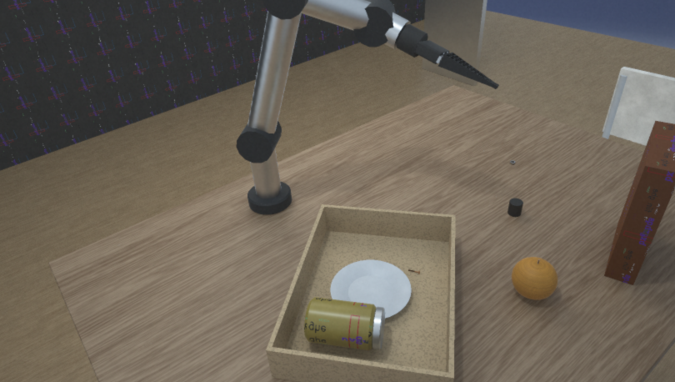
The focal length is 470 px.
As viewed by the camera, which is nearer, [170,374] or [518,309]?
[170,374]

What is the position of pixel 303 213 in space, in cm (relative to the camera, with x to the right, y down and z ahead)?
(-8.5, 5.6, 119.4)

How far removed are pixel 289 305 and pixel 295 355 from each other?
11.4 cm

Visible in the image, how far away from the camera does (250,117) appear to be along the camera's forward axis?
1077 millimetres

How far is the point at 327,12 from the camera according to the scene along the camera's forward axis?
0.95m

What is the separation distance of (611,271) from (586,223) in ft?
0.57

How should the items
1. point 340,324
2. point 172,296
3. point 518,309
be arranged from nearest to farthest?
point 340,324 → point 518,309 → point 172,296

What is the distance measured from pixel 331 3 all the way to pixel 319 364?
2.213ft

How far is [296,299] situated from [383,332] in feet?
0.58

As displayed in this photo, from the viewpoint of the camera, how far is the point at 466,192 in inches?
48.34

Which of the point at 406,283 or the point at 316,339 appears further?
the point at 406,283

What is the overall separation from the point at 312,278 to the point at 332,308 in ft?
0.58

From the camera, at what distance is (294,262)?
1051mm

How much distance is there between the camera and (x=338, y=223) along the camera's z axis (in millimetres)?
1106

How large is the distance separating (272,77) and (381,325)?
54.8 cm

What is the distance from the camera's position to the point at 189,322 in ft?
3.05

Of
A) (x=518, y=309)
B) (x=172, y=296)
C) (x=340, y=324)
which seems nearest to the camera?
(x=340, y=324)

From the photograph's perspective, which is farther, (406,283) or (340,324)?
(406,283)

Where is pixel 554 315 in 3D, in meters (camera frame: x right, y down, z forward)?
(0.408, 0.234, 0.894)

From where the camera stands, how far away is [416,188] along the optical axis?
1.25m

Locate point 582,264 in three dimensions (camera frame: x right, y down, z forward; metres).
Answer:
(0.512, 0.154, 0.997)

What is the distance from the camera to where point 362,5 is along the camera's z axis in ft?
3.21

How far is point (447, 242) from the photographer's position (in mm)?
1072
